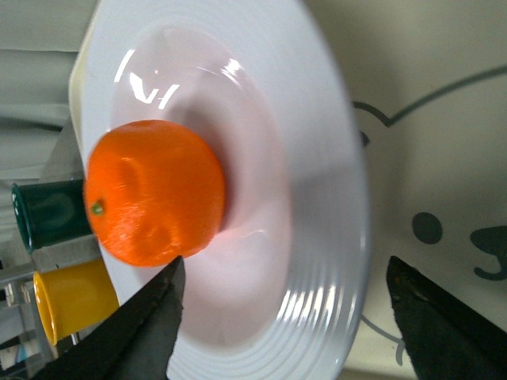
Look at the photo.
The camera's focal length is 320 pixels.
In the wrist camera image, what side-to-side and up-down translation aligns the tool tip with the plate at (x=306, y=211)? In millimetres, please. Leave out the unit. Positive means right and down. +9, -14
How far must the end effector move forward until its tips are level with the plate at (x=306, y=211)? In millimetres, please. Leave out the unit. 10
